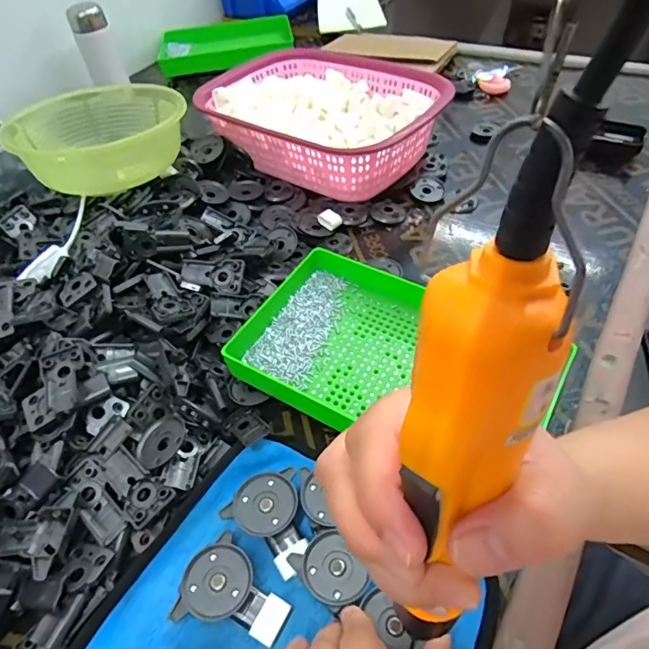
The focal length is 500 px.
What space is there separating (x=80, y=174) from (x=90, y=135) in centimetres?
11.8

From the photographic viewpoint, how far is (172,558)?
1.114 ft

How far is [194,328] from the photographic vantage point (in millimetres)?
437

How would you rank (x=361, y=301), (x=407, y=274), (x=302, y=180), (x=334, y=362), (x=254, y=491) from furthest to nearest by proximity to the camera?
(x=302, y=180) → (x=407, y=274) → (x=361, y=301) → (x=334, y=362) → (x=254, y=491)

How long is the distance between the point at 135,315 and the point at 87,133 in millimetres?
318

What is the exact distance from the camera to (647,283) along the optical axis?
0.460 metres

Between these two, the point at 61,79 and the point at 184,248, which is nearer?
the point at 184,248

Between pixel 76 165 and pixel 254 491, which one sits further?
pixel 76 165

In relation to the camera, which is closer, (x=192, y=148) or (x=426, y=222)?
(x=426, y=222)

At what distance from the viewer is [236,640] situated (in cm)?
30.8

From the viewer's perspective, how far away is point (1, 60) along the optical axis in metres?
1.254

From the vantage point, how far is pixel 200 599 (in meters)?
0.301

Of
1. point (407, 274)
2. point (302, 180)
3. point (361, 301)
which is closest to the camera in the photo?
point (361, 301)

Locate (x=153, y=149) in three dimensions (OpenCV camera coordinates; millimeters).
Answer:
(-197, -201, 572)

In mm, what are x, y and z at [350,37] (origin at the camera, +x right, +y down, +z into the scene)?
(49, -533, 922)

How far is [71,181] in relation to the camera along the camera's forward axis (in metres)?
0.528

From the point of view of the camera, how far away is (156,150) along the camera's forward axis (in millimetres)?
575

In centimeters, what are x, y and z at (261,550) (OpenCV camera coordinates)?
(-4.2, 15.3, 33.6)

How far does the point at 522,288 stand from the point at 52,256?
469 mm

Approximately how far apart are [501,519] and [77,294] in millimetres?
396

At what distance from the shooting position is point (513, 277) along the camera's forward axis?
110 mm

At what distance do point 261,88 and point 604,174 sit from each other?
44.1cm

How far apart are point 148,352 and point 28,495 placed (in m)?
0.141
